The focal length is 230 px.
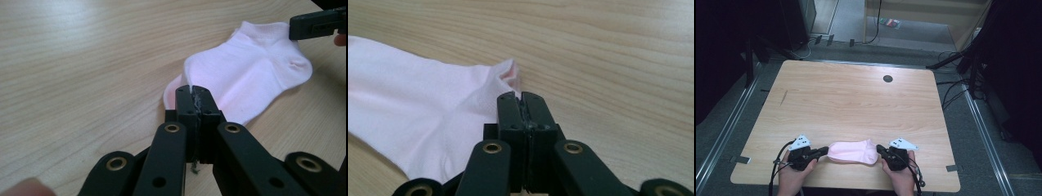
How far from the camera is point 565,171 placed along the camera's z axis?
65mm

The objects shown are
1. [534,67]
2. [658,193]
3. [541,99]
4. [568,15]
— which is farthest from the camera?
[568,15]

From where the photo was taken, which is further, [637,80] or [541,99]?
[637,80]

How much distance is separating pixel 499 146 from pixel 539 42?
0.125 metres

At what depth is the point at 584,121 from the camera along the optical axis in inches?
5.51

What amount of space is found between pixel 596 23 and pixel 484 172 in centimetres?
15.7

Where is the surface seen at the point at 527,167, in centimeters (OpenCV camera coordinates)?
(0.2, 2.4, 8.0)

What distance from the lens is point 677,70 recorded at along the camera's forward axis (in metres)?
0.147

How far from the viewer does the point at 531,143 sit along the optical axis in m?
0.079

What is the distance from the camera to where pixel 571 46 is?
0.173m

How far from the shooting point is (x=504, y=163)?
2.51 inches

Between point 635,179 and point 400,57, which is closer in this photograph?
point 635,179

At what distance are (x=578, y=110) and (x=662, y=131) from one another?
44 mm

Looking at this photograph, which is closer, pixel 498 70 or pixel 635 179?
pixel 635 179

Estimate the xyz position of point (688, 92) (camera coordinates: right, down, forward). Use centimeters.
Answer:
(9.4, -0.3, 13.9)

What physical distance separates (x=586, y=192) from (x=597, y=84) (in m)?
0.106

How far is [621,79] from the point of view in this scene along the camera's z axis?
151 millimetres

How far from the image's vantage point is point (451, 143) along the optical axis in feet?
0.411

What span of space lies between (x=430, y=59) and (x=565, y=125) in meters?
0.114

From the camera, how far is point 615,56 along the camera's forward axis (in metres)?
0.161

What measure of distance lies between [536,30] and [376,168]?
0.156 meters

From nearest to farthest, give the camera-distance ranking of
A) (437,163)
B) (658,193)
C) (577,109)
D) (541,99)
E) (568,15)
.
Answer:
(658,193), (541,99), (437,163), (577,109), (568,15)

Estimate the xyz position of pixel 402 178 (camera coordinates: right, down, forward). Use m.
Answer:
(-0.071, 0.049, 0.133)
